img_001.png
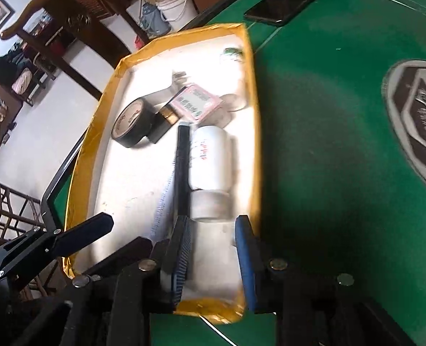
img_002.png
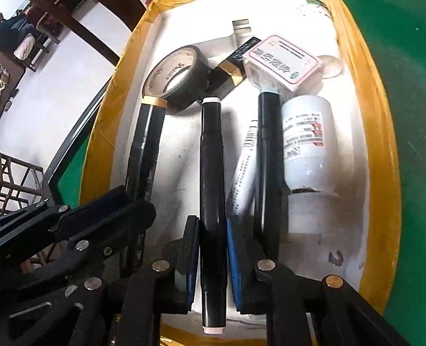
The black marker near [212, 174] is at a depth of 0.124 m.
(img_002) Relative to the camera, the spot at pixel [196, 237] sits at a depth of 0.103 m.
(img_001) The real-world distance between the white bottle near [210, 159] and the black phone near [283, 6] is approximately 0.281 m.
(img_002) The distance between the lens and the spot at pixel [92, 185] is 0.149 m.
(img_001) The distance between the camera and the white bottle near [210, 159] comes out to 0.173 m.
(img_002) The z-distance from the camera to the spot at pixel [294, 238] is 0.128 m.
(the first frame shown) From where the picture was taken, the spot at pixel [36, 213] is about 1.354 m away.
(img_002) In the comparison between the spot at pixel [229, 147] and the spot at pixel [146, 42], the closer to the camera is the spot at pixel [229, 147].
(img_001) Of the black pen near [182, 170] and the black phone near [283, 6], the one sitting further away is the black phone.
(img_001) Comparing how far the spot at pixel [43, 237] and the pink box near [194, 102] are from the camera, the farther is the pink box near [194, 102].
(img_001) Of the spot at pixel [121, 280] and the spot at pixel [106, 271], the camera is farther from the spot at pixel [106, 271].
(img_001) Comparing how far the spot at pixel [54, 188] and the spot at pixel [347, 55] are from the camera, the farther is the spot at pixel [54, 188].
